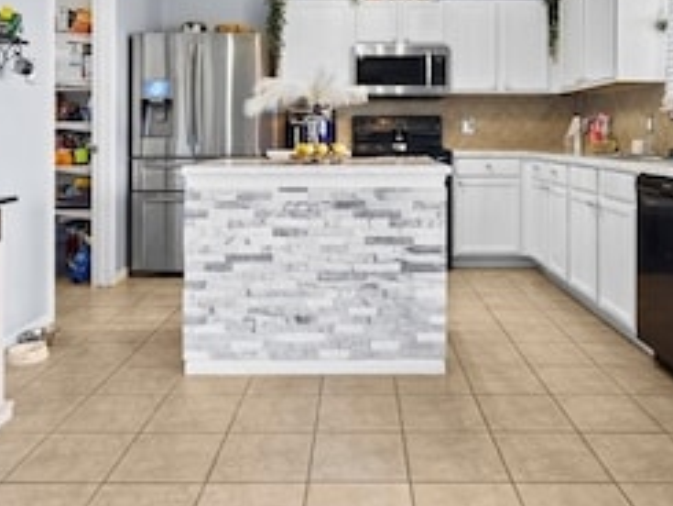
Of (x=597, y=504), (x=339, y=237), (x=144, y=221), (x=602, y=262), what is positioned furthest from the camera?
(x=144, y=221)

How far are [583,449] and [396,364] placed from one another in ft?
3.46

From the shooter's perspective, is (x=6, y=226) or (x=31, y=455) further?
(x=6, y=226)

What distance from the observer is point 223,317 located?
366 cm

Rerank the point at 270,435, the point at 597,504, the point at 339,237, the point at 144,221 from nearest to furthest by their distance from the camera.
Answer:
the point at 597,504
the point at 270,435
the point at 339,237
the point at 144,221

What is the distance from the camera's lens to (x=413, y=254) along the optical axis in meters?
3.59

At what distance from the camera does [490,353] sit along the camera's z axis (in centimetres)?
402

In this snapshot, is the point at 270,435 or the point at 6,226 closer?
the point at 270,435

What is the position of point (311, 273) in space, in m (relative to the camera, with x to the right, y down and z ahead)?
(-0.11, 0.08, 3.62)

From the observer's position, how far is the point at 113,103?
549 centimetres

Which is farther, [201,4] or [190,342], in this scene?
[201,4]

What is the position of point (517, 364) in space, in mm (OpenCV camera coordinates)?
(890, 523, 3835)

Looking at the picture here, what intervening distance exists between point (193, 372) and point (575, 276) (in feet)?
8.62

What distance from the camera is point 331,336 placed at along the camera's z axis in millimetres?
3665

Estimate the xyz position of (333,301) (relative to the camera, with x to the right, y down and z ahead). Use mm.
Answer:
(-8, 206, 3633)

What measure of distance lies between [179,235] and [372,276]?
2627mm

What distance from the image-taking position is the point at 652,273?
11.9 ft

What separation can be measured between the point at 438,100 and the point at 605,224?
9.02 ft

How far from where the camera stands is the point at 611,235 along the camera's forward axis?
4.30 metres

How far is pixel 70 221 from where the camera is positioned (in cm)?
589

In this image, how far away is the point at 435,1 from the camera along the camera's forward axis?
20.7 ft

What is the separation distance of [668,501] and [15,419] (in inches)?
93.7

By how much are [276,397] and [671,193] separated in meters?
1.93
